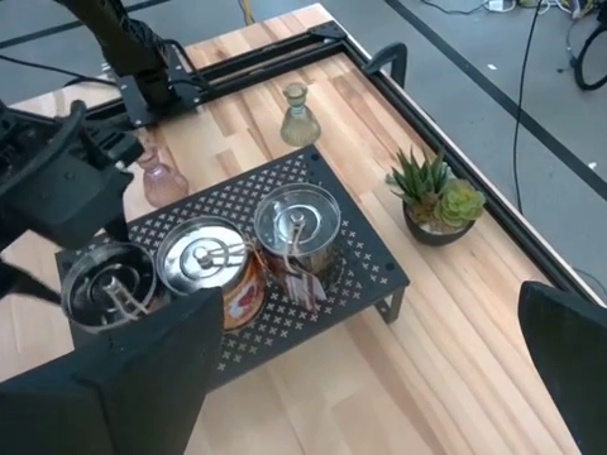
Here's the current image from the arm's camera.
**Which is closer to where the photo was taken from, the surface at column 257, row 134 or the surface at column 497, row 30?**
The surface at column 257, row 134

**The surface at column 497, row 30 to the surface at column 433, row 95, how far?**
Approximately 0.71m

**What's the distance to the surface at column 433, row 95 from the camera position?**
Approximately 2.07m

